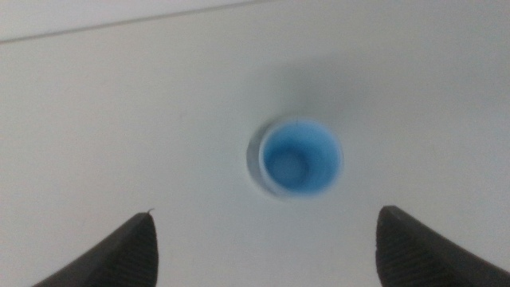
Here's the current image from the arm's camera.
* **forward end effector travel left to the cup at column 302, row 156:** 24.8cm.
* **TCP lateral offset to the cup at column 302, row 156:** Right: 4.6cm.
